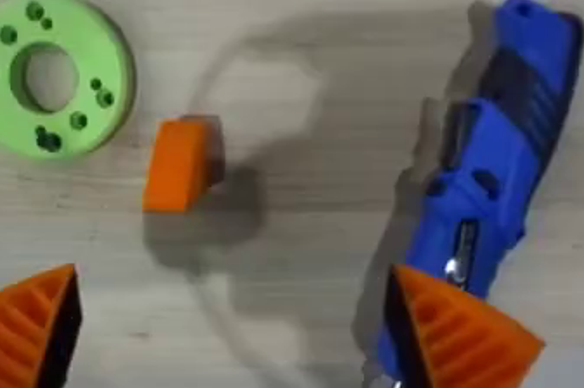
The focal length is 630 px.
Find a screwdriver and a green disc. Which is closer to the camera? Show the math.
Screwdriver: at (489, 151), depth ≈ 31.0 cm
Green disc: at (51, 78), depth ≈ 35.4 cm
Comparison: 31.0 < 35.4
Closer to the camera: screwdriver
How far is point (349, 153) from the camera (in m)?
0.35
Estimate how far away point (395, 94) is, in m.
0.34
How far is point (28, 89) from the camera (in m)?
0.36
